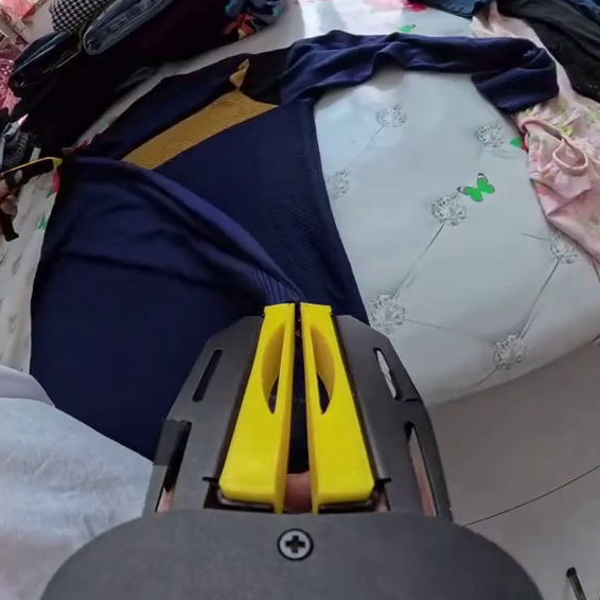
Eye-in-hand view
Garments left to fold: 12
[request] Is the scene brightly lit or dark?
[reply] The scene is brightly lit.
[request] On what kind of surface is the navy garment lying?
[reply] A white, patterned covering
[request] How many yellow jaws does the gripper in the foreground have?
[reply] The gripper in the foreground has two yellow jaws.
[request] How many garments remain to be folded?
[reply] There are 12 garments left to fold.
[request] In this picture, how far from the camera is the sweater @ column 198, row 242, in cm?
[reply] 28.6 cm
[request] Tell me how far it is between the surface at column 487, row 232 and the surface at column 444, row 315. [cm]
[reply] 8.2 cm
